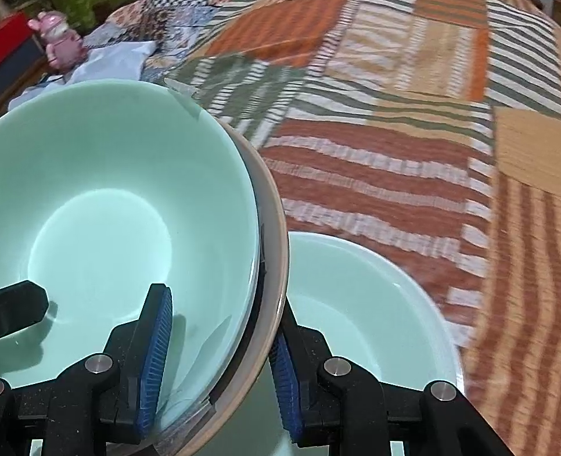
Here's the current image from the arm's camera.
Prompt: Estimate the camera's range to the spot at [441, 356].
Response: 15.9 centimetres

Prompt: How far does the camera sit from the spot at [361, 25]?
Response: 41.9 centimetres

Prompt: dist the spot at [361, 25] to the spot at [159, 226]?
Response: 41.6 centimetres

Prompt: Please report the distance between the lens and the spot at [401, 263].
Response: 21.4 centimetres

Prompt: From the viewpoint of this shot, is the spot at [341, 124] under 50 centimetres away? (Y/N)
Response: Y

